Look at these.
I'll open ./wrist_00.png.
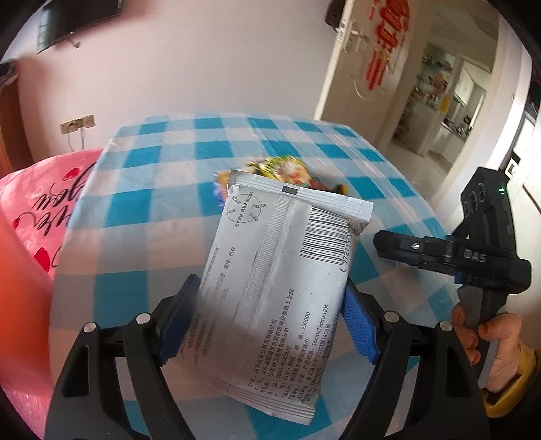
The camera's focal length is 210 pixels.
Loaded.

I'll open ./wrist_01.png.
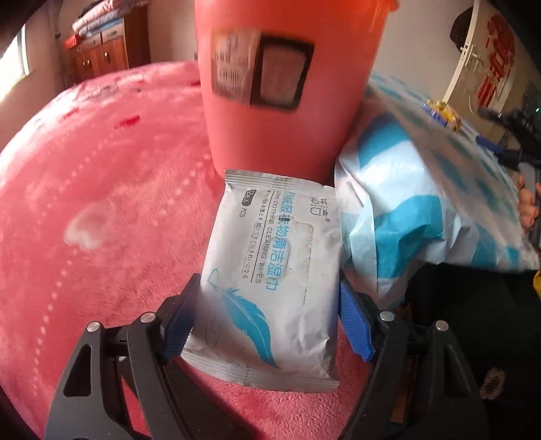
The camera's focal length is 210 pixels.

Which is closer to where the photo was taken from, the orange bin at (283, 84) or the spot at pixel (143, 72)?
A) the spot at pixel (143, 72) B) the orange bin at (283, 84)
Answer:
B
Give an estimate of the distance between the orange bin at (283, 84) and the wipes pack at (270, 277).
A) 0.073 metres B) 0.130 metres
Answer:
B
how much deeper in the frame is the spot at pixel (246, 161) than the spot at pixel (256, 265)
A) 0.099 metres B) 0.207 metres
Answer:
A
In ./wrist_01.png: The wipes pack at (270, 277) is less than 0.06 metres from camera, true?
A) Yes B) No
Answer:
B
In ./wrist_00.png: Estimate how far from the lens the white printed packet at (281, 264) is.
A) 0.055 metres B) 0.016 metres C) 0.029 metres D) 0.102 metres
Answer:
D
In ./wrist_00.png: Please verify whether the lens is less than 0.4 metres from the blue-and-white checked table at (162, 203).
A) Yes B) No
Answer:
A
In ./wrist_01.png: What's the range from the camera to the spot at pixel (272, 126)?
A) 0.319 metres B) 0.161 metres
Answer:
B
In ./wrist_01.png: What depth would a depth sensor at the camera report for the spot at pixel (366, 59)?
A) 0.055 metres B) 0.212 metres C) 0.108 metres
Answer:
C
